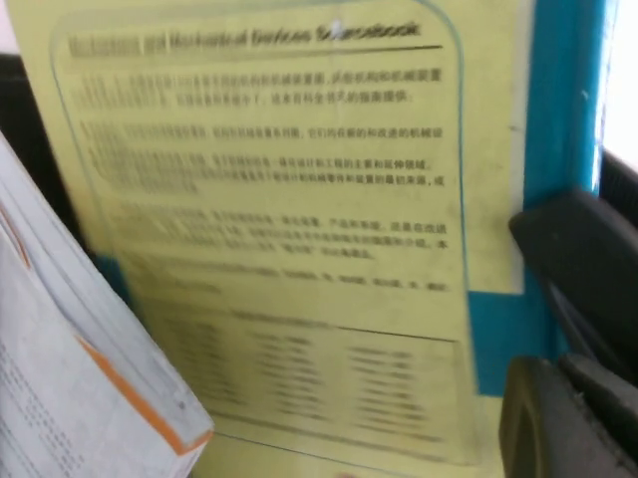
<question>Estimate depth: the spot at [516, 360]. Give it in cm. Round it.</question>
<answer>The spot at [516, 360] has a depth from the camera of 11 cm.</answer>
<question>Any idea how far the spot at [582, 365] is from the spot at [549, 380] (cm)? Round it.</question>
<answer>The direct distance between the spot at [582, 365] and the spot at [549, 380] works out to 1 cm.</answer>
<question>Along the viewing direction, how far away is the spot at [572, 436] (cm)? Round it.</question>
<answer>The distance between the lens and the spot at [572, 436] is 8 cm.</answer>
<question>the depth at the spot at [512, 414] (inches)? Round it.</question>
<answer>The spot at [512, 414] has a depth from the camera of 4 in.</answer>
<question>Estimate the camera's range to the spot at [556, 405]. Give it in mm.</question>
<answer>The estimated depth of the spot at [556, 405] from the camera is 93 mm.</answer>
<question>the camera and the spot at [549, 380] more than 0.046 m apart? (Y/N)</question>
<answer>Y</answer>
